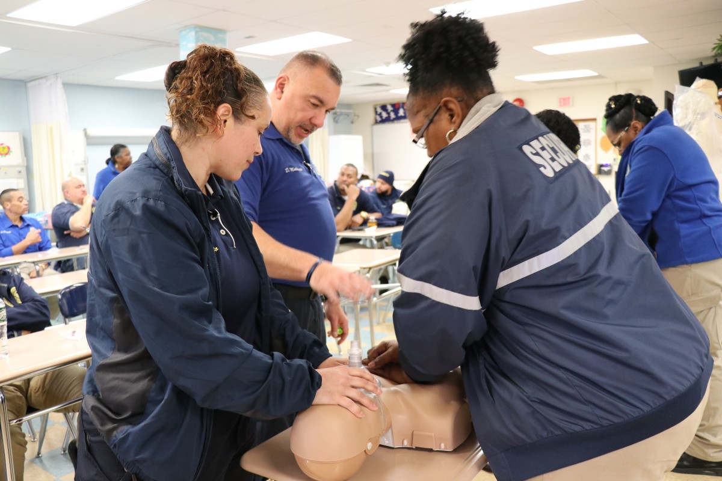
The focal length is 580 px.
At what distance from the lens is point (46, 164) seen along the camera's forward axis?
9.60 meters

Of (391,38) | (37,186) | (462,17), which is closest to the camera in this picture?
(462,17)

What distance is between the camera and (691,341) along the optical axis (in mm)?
1210

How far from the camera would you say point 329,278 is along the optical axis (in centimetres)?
156

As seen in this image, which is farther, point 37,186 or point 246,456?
point 37,186

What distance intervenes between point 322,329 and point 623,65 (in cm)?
941

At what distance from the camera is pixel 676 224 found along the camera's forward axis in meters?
2.77

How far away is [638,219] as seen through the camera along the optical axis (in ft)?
9.19

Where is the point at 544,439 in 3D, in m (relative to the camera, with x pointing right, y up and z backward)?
(0.36, -0.39, -1.12)

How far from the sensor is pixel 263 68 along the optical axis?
9.28 meters

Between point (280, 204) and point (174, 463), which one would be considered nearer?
point (174, 463)

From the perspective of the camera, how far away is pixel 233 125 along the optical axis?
1.24 metres

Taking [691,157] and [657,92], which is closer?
[691,157]

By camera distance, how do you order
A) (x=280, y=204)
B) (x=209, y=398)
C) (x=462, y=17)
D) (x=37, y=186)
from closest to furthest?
1. (x=209, y=398)
2. (x=462, y=17)
3. (x=280, y=204)
4. (x=37, y=186)

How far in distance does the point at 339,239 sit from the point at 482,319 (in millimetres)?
5885

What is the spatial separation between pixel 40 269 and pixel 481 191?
217 inches

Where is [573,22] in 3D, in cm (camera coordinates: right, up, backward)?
(243, 250, -663)

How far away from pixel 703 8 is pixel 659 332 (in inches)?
254

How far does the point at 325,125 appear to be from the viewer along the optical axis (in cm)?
1430

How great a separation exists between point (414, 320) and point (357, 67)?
8695mm

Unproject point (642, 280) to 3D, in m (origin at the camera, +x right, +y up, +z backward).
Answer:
(0.59, -0.08, -1.21)

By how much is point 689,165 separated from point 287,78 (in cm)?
195

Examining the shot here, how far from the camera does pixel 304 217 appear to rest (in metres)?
2.06
